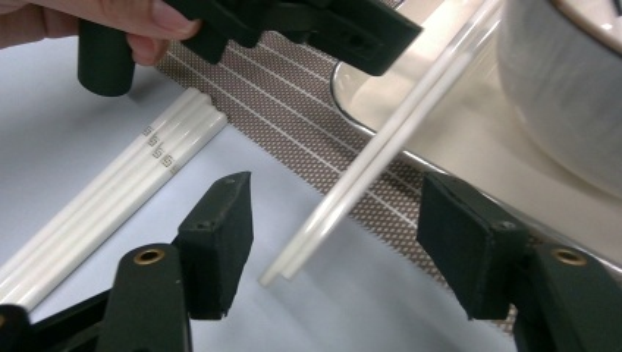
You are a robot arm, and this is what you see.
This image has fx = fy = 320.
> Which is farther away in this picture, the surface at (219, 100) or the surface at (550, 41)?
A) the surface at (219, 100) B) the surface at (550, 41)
A
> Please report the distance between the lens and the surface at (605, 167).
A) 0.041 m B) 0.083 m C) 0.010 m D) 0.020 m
B
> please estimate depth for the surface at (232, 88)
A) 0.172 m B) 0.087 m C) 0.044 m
A
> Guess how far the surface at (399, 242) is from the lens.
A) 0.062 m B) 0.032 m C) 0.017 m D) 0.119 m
D
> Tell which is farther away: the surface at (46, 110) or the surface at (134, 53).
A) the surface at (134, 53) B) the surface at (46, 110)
B
